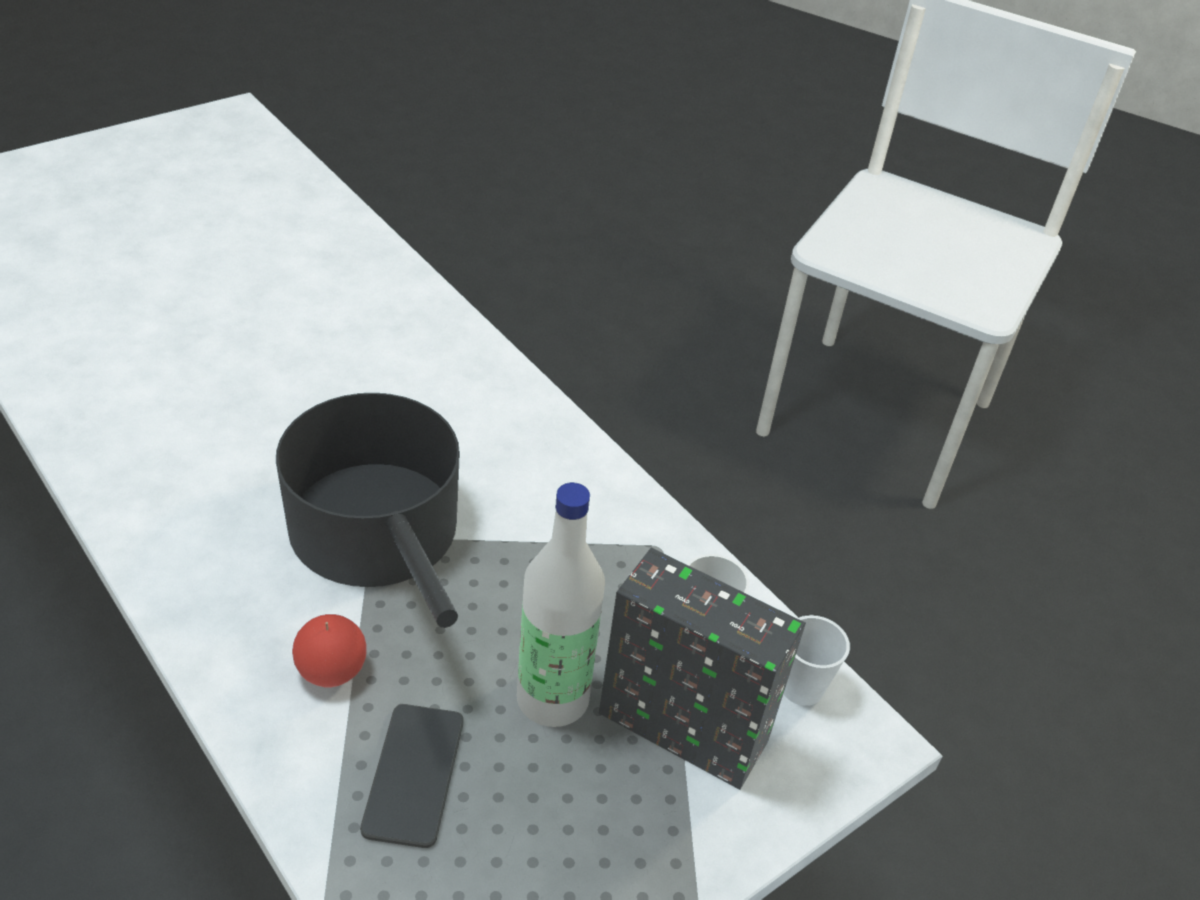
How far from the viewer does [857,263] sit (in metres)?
2.347

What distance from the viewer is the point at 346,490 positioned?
4.816 ft

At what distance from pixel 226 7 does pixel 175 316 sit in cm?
261.5

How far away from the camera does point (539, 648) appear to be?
3.864 ft

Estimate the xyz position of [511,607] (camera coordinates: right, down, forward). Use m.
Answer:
(-0.098, 0.174, 1.366)

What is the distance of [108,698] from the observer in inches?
80.65

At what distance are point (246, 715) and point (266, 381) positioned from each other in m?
0.515

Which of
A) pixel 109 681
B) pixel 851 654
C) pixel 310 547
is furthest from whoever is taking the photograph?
pixel 851 654

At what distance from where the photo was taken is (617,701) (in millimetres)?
1244

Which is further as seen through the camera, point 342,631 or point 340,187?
point 340,187

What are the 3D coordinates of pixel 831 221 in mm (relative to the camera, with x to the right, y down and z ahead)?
(459, -453, 2447)

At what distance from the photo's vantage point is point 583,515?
3.550 feet

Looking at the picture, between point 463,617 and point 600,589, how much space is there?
258 millimetres

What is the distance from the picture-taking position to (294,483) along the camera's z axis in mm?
1427

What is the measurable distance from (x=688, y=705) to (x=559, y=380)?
1.610m

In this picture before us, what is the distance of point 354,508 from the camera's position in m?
1.448
